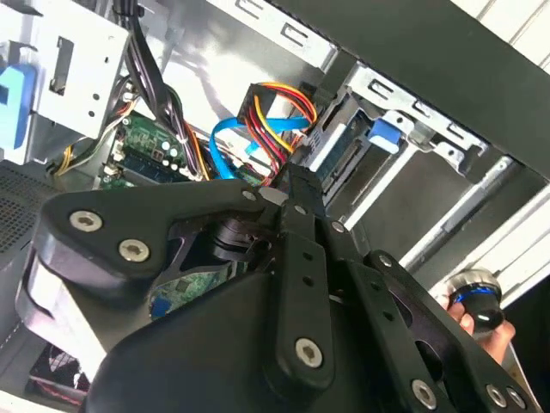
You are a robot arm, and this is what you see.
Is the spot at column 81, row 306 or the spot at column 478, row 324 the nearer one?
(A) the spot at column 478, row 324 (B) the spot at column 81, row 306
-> (B) the spot at column 81, row 306
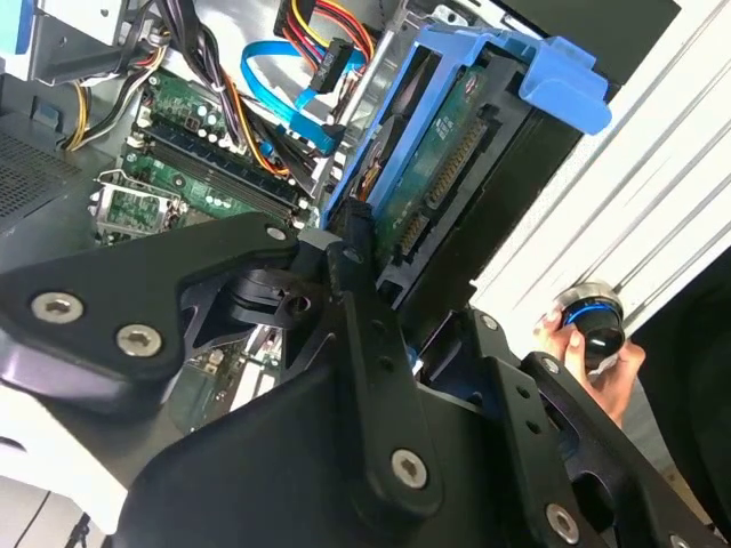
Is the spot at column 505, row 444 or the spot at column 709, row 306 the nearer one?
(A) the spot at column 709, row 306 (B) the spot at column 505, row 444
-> (B) the spot at column 505, row 444
